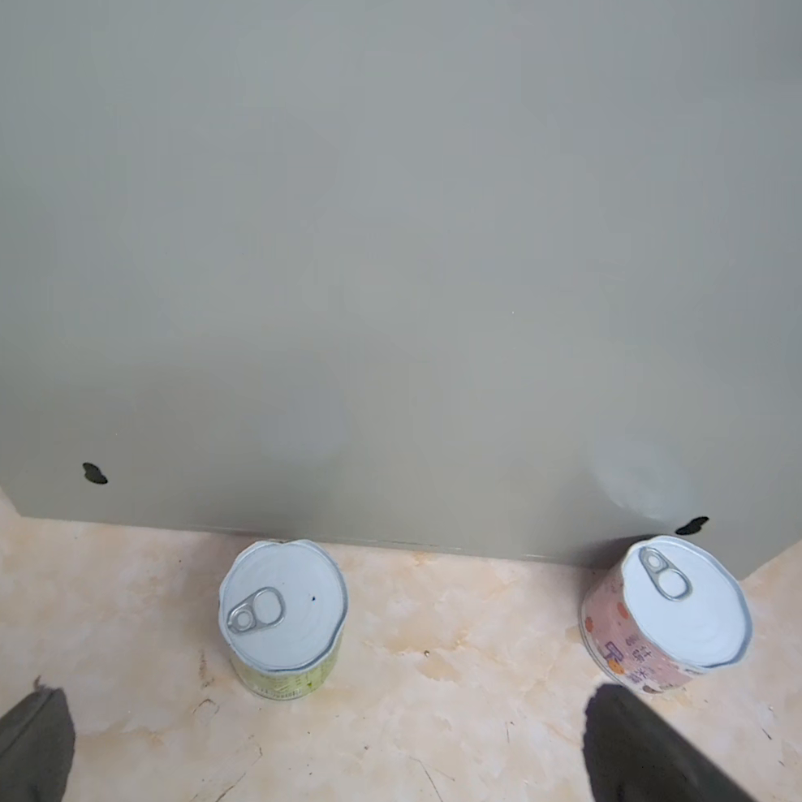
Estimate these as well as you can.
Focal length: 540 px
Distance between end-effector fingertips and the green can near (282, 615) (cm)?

22.2 cm.

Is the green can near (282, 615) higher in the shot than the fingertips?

Yes.

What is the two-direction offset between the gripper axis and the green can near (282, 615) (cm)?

Left: 2.0 cm, then down: 14.7 cm.

